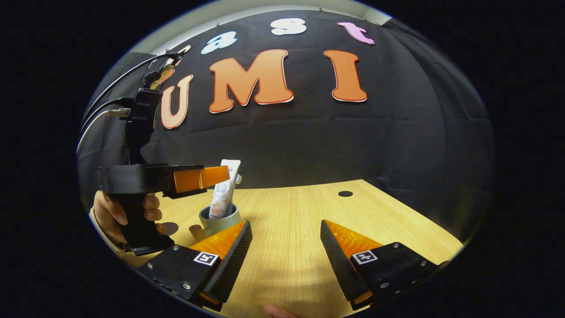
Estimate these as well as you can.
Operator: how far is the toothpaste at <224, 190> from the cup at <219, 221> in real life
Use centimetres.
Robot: 6.3 cm
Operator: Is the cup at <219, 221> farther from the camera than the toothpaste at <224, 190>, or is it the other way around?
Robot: the toothpaste
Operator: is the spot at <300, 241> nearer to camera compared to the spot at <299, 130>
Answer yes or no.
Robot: yes
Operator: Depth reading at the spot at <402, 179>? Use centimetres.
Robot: 51.6 cm
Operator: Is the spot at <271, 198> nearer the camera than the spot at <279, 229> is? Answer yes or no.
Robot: no
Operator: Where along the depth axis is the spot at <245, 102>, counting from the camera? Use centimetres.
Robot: 48.5 cm
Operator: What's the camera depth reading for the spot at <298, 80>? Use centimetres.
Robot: 44.7 cm
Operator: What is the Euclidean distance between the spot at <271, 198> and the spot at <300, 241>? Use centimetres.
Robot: 26.0 cm
